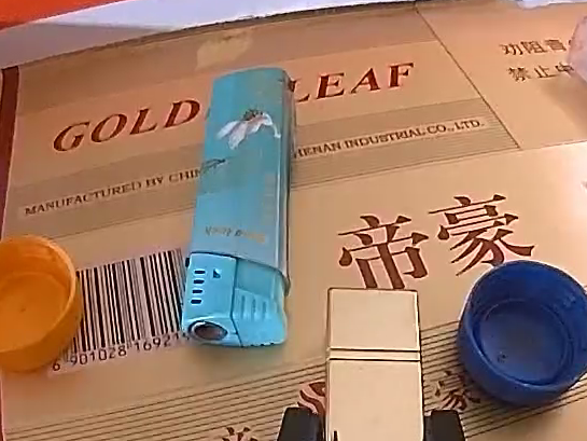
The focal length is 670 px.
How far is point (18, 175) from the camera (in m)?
0.171
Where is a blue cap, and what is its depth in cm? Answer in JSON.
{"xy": [528, 332], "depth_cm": 14.3}
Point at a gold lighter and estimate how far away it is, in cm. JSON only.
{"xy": [374, 381], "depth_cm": 12.1}
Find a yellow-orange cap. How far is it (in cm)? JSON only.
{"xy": [18, 300], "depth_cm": 13.4}
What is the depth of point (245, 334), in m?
0.136
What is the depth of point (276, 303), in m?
0.136
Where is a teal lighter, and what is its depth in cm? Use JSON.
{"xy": [240, 209], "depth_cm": 14.9}
